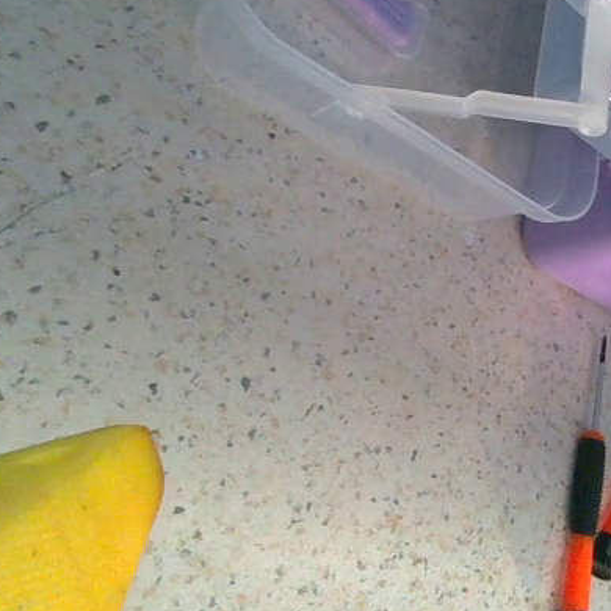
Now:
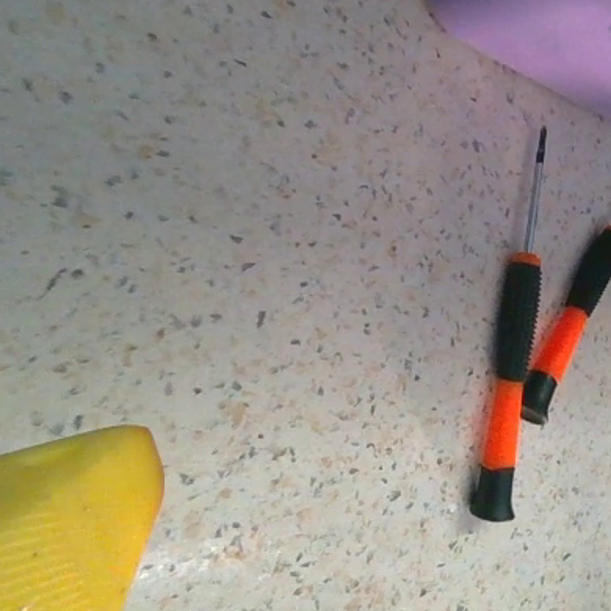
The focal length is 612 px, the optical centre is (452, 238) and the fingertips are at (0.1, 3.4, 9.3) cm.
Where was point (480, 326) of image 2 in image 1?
[558, 487]
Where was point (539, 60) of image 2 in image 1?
[600, 289]
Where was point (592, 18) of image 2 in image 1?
out of view
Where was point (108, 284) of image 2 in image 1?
[335, 417]
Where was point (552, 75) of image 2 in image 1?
[609, 299]
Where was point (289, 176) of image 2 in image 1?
[437, 358]
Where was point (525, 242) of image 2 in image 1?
[592, 423]
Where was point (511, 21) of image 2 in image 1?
[582, 264]
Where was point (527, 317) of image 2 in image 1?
[595, 482]
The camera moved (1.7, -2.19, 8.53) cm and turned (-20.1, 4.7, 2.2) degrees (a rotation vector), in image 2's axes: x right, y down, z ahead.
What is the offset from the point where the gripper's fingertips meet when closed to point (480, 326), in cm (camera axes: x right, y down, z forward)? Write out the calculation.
In image 1: (558, 487)
Lens distortion: small
Without the rotation = (558, 487) rotated by (20.1, -4.7, -2.2) degrees = (505, 256)
Shift in y = 256 − 326 = -70 px
Pixels from centre = 256 − 238 = 18 px
Depth = (focal length × move down − pixels from centre × move ahead) / shift = (612 × (-2.19) − 18 × 8.53) / (-70) = (-1340.28 − 153.54) / (-70) = -1493.82 / (-70) = 21.3 cm
Right of the camera = (x − centre x) × depth / focal length = (480 − 452) × 21.3 / 612 = 1.0 cm
Down from the camera = (y − centre y) × depth / focal length = (326 − 238) × 21.3 / 612 = 3.1 cm
From the fingertips = (right, down, depth) − fingertips = (1.0, 3.1, 21.3) − (0.1, 3.4, 9.3) = (0.9, -0.3, 12.0) cm
Between the fingers? no
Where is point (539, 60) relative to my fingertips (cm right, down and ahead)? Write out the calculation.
In image 1: (600, 289)
Lens distortion: small, but the parallax is too slight for a reliable depth
Estimated depth ≈ 20.5 cm
Right of the camera = (x − centre x) × depth / focal length = (539 − 452) × 20.5 / 612 = 2.9 cm
Down from the camera = (y − centre y) × depth / focal length = (60 − 238) × 20.5 / 612 = -6.0 cm
From the fingertips = (right, down, depth) − fingertips = (2.9, -6.0, 20.5) − (0.1, 3.4, 9.3) = (2.8, -9.4, 11.2) cm
Between the fingers? no
